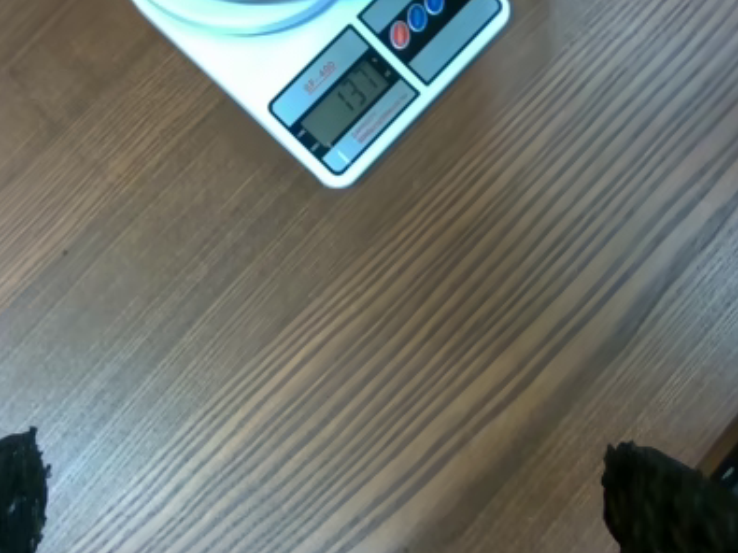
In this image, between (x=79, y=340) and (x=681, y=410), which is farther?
(x=681, y=410)

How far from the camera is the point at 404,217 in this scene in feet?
1.138

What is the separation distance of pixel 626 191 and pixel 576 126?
4.8 cm

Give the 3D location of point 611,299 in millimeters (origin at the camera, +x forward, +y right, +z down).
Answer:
(354, 139, 13)

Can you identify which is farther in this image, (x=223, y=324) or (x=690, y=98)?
(x=690, y=98)

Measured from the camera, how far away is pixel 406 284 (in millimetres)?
344

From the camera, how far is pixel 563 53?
0.362 m

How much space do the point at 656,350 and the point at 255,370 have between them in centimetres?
22.8

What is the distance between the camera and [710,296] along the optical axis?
36.0 centimetres

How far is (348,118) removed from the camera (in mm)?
329

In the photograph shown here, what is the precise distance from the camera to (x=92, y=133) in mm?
335

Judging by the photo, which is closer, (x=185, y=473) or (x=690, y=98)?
(x=185, y=473)

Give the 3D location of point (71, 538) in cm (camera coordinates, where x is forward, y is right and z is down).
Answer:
(31.9, -15.9, 14.0)

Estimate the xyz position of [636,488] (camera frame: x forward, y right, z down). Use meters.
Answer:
(0.095, 0.040, 0.032)

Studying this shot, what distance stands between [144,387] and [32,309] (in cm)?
7.6

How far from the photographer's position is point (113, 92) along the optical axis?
13.28 inches

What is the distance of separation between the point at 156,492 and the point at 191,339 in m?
0.084

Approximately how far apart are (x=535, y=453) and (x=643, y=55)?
0.800ft

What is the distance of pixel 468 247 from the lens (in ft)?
1.145

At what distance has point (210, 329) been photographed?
0.333 m

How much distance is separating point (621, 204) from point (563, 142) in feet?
0.161
